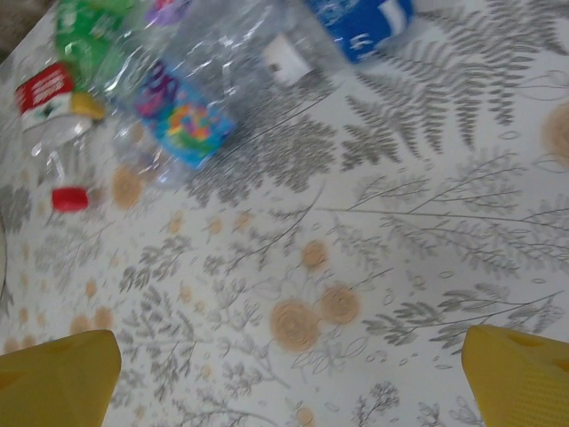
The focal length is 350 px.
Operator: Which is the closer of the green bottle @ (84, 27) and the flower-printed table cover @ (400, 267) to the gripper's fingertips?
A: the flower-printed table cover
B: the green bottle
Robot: A
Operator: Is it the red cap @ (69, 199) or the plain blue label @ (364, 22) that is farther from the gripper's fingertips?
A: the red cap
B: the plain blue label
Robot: A
